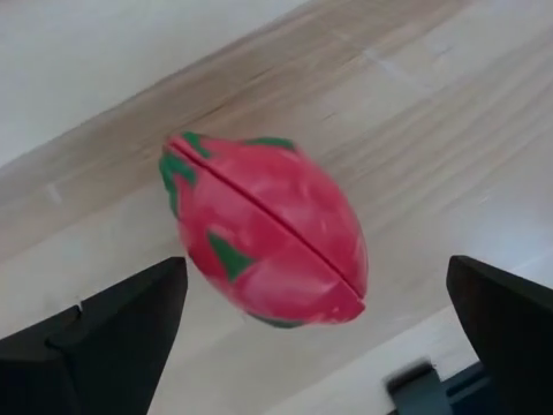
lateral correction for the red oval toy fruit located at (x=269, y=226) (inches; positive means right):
-0.6
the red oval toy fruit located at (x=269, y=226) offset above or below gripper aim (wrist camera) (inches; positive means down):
-0.9
